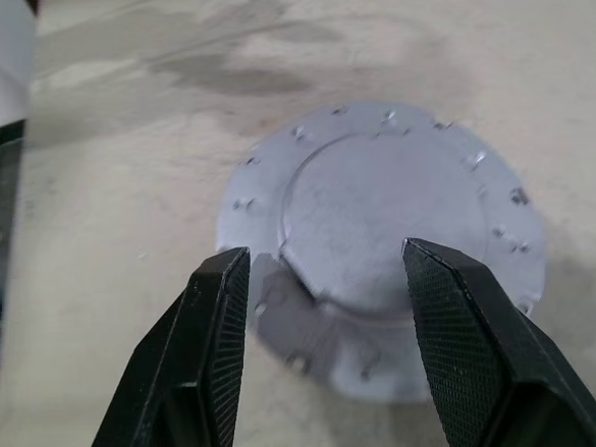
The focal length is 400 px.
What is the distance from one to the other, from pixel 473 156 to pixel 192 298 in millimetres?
106

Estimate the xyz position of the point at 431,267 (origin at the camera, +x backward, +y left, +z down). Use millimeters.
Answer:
(-91, -30, 10)

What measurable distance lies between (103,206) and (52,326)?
61 millimetres

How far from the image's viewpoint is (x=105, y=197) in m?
0.197

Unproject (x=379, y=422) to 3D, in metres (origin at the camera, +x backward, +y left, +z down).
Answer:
(-0.126, -0.026, 0.063)

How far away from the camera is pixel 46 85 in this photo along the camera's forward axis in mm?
271

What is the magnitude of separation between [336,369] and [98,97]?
0.233 m

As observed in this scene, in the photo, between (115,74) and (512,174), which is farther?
(115,74)

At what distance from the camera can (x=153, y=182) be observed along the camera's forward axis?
0.199 metres

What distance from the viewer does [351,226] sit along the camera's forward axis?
0.402 ft

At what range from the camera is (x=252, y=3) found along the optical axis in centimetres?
30.2

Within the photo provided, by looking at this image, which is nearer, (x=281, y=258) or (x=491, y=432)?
(x=491, y=432)

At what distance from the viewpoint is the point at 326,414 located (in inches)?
5.09

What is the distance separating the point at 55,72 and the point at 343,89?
205mm

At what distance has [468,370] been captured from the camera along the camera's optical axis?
2.73 inches

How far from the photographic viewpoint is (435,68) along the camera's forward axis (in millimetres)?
228

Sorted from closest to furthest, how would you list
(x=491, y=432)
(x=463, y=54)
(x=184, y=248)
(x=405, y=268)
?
(x=491, y=432) < (x=405, y=268) < (x=184, y=248) < (x=463, y=54)

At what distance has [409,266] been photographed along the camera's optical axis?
10.9 cm

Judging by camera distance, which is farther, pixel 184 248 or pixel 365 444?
pixel 184 248

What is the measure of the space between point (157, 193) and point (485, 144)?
0.471 ft

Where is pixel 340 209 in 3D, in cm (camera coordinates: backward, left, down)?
(-12.6, -1.3, -0.4)

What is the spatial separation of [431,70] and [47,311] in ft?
0.741

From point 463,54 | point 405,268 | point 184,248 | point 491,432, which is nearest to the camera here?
point 491,432
